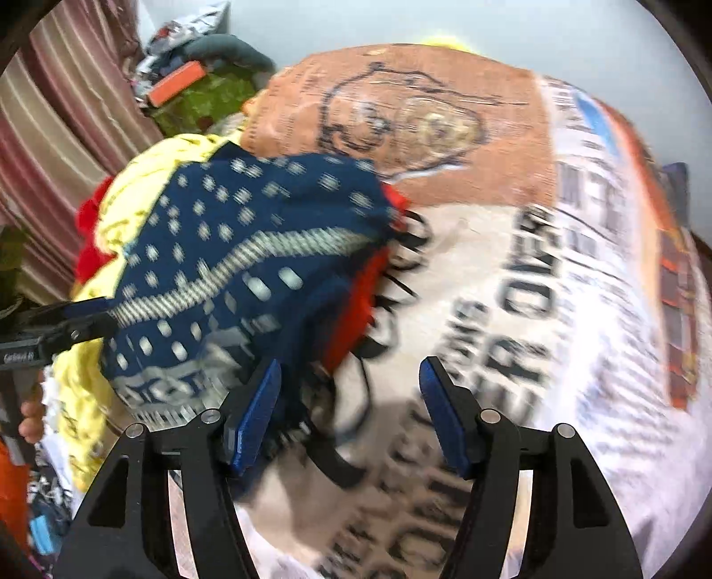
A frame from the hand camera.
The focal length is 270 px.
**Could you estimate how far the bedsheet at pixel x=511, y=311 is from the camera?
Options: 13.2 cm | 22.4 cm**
13.2 cm

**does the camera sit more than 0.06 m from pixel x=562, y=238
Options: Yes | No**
Yes

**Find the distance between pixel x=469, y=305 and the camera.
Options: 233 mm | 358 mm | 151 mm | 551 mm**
151 mm

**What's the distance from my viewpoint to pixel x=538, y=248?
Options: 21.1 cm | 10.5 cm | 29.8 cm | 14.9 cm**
14.9 cm

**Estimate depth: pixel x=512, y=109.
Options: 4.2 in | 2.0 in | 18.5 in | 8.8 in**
8.8 in

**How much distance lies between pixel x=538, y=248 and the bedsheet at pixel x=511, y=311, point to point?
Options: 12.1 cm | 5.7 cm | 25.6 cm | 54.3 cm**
5.7 cm

